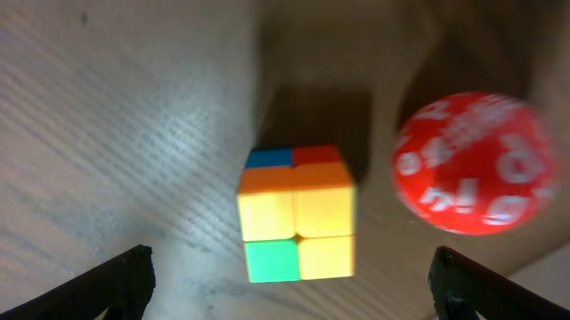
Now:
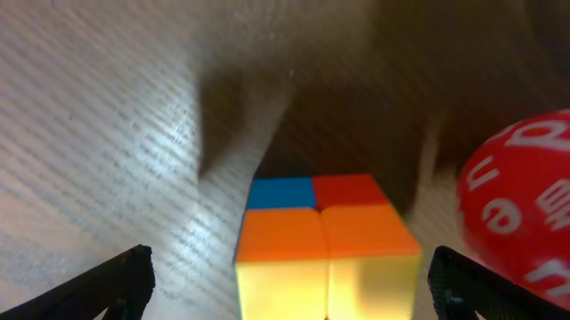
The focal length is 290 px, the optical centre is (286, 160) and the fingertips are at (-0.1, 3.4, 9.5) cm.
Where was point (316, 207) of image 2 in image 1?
[292, 165]
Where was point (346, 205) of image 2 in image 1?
[312, 163]
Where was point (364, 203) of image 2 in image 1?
[325, 161]
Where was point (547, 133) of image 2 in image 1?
[435, 109]
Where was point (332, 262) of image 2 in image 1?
[296, 192]
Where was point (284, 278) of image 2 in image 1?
[267, 204]
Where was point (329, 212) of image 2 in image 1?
[300, 167]
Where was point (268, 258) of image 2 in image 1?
[257, 191]
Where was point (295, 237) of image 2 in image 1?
[274, 181]
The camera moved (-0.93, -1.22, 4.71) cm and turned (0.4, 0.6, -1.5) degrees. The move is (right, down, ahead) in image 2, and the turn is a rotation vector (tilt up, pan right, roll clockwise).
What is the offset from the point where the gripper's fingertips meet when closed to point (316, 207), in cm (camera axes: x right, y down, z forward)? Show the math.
In image 1: (292, 165)
Lens distortion: small
Corrected for the turn = (292, 165) rotated by (-0.4, -0.6, 1.5) degrees = (289, 167)
Shift in y = 167 - 207 = -40 px
Pixels from centre = 167 - 160 = 7 px
Depth = (focal length * move down - pixels from centre * move ahead) / shift = (290 * (-1.22) - 7 * 4.71) / (-40) = (-353.8 - 32.97) / (-40) = -386.77 / (-40) = 9.7 cm
Right of the camera = (x - centre x) * depth / focal length = (316 - 286) * 9.7 / 290 = 1.0 cm
Down from the camera = (y - centre y) * depth / focal length = (207 - 160) * 9.7 / 290 = 1.6 cm
From the fingertips = (right, down, depth) - fingertips = (1.0, 1.6, 9.7) - (-0.1, 3.4, 9.5) = (1.1, -1.8, 0.2) cm
Would closing now pinch that exact spot? maybe
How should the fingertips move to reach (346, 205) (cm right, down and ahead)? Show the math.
In image 1: (312, 163)
Lens distortion: small
Corrected for the turn = (312, 163) rotated by (-0.4, -0.6, 1.5) degrees = (309, 166)
Shift in y = 166 - 205 = -39 px
Pixels from centre = 166 - 160 = 6 px
Depth = (focal length * move down - pixels from centre * move ahead) / shift = (290 * (-1.22) - 6 * 4.71) / (-39) = (-353.8 - 28.26) / (-39) = -382.06 / (-39) = 9.8 cm
Right of the camera = (x - centre x) * depth / focal length = (346 - 286) * 9.8 / 290 = 2.0 cm
Down from the camera = (y - centre y) * depth / focal length = (205 - 160) * 9.8 / 290 = 1.5 cm
From the fingertips = (right, down, depth) - fingertips = (2.0, 1.5, 9.8) - (-0.1, 3.4, 9.5) = (2.1, -1.9, 0.3) cm
Would closing now pinch that exact spot? maybe
